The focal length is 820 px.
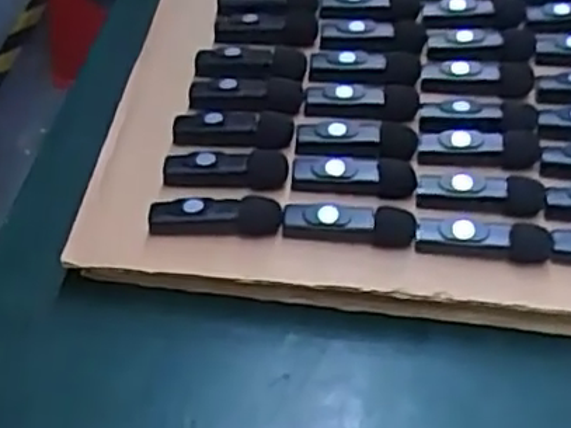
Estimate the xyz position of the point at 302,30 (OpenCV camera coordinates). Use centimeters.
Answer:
(1.0, -11.2, 50.3)

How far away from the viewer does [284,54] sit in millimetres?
489

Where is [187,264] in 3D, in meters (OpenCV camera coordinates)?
(-0.048, 0.025, 0.400)

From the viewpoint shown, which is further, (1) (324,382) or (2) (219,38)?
(2) (219,38)

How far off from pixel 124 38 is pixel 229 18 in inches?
3.37

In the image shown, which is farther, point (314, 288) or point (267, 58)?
point (267, 58)

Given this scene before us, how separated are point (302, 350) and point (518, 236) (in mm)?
117

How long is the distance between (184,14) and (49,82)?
1.137 metres

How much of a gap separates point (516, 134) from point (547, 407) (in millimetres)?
148

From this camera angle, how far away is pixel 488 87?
0.470 meters

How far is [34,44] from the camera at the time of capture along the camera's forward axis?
5.447 feet

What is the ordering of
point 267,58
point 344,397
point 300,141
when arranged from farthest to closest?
point 267,58
point 300,141
point 344,397

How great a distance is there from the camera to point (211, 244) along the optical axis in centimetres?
40.9

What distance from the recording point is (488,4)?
20.35 inches

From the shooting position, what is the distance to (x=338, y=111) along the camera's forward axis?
1.517 ft

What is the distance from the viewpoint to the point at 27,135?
4.932ft

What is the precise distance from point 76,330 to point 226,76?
168 millimetres

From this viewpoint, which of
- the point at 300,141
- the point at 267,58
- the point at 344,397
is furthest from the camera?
the point at 267,58

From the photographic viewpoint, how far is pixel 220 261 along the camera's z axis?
0.400m

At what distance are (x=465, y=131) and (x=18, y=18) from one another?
144.2 centimetres

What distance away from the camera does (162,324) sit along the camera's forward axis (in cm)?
40.6

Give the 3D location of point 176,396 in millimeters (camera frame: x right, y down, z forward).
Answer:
(-50, 84, 377)

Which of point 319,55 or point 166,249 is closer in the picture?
point 166,249
